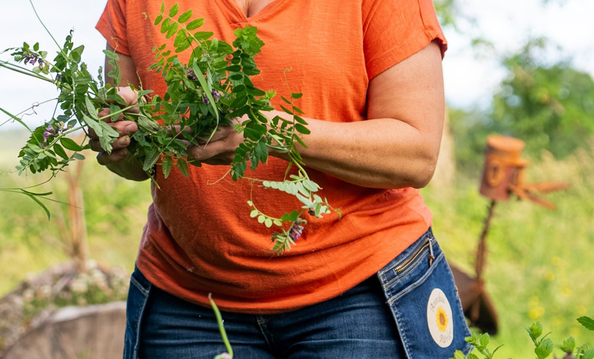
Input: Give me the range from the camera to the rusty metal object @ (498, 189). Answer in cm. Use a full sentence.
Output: The rusty metal object @ (498, 189) appears at a camera distance of 298.3 cm.
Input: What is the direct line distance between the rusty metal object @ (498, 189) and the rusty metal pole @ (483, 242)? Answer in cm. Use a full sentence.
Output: The straight-line distance between the rusty metal object @ (498, 189) and the rusty metal pole @ (483, 242) is 21.5 cm.
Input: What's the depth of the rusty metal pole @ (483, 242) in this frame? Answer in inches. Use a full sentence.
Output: The z-distance from the camera to the rusty metal pole @ (483, 242) is 112.7 in.
